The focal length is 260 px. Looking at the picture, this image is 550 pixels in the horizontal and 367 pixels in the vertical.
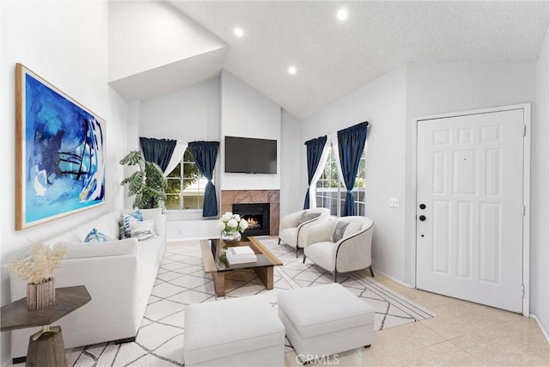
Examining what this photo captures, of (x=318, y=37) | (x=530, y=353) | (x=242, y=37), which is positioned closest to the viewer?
(x=530, y=353)

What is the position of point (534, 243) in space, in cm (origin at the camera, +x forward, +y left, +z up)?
(257, -252, -58)

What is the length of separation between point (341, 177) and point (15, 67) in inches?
173

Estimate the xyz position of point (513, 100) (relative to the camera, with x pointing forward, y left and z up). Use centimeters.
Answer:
(270, -243, 85)

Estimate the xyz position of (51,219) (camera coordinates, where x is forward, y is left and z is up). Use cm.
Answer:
(248, 210, -34)

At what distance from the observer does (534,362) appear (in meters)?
1.94

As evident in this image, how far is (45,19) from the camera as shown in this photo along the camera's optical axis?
246cm

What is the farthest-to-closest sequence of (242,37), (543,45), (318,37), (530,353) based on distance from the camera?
(242,37), (318,37), (543,45), (530,353)

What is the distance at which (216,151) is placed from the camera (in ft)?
19.9

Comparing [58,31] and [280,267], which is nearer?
[58,31]

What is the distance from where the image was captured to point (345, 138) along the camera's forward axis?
460 cm

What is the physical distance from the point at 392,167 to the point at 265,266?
2144mm

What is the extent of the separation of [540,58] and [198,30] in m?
4.66

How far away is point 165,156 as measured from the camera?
575cm

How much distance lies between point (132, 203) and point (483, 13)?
227 inches

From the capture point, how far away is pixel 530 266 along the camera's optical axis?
8.53 ft

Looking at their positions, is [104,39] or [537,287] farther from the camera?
[104,39]

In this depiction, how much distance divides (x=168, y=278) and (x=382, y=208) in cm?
310

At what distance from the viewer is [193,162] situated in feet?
20.1

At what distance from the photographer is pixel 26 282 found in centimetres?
181

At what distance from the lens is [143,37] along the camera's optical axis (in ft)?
14.1

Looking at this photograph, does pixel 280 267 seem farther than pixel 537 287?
Yes

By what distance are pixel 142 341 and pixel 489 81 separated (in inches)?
164
